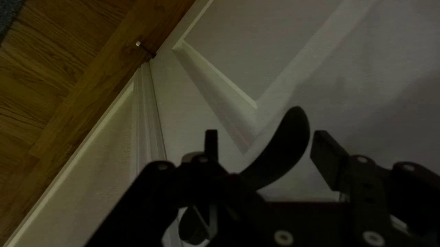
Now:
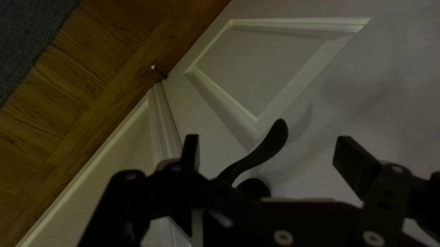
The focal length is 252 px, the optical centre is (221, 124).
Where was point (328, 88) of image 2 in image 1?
[368, 55]
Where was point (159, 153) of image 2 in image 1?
[137, 146]
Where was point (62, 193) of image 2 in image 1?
[49, 187]
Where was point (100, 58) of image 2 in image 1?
[77, 36]
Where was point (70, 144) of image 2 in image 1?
[53, 134]
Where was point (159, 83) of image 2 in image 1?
[147, 62]
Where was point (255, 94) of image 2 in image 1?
[255, 70]
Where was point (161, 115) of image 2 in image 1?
[145, 99]
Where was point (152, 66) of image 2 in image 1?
[137, 43]
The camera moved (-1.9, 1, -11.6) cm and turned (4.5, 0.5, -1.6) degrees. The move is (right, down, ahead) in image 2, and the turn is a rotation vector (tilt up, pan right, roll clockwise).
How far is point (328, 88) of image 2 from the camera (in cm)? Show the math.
Match in image 1: (368, 55)
Lens distortion: small
With the camera's turn undone = (368, 55) rotated by (-4.5, -0.5, 1.6) degrees = (364, 80)
Parallax in x = 364 - 328 = 36 px
Pixels from centre = 364 - 221 = 143 px
Depth = (focal length · move right - pixels from centre · move ahead) / parallax = (252 · (-1.9) - 143 · (-11.6)) / 36 = (-478.8 - (-1658.8)) / 36 = 1180 / 36 = 32.8 cm
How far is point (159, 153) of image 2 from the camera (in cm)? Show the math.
Match in image 1: (137, 146)
Lens distortion: small
With the camera's turn undone = (137, 146) rotated by (-4.5, -0.5, 1.6) degrees = (133, 164)
Parallax in x = 133 - 159 = -26 px
Pixels from centre = 133 - 221 = -88 px
Depth = (focal length · move right - pixels from centre · move ahead) / parallax = (252 · (-1.9) - (-88) · (-11.6)) / (-26) = (-478.8 - 1020.8) / (-26) = -1499.6 / (-26) = 57.7 cm
